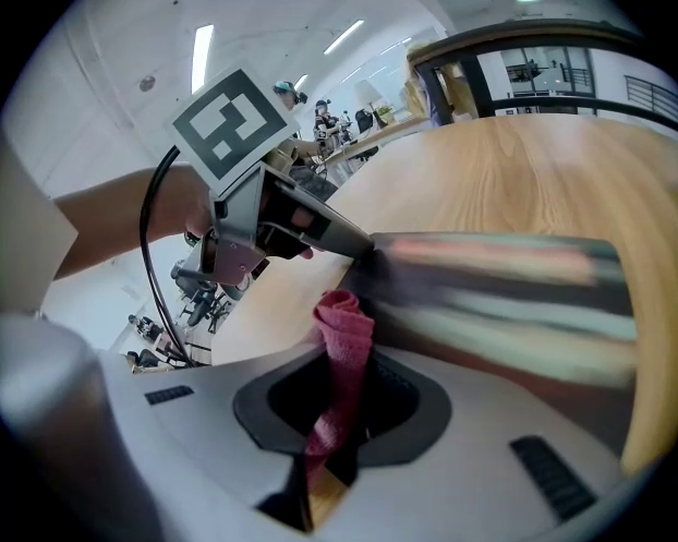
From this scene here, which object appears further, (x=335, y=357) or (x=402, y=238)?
(x=402, y=238)

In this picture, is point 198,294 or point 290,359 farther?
point 198,294

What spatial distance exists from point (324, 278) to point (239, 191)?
0.432 feet

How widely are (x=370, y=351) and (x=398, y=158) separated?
409 millimetres

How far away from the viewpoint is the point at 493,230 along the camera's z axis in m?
0.10

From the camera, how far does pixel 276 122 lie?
69 millimetres

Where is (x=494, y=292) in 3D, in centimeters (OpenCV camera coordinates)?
(10.1, 1.6, 8.1)

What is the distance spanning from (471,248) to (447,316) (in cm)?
6.2

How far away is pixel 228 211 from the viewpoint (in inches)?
3.45

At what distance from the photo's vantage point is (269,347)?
173 mm

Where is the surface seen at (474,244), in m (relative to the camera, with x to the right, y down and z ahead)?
(0.110, -0.020, 0.108)

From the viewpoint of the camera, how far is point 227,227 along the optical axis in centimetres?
9.2

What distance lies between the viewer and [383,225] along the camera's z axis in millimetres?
196

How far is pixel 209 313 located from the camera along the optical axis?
7.504 feet

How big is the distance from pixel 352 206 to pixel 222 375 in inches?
11.37

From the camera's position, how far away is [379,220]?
205mm

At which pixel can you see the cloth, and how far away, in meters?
(344, 315), 0.095 meters

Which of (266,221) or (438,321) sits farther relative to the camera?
(266,221)
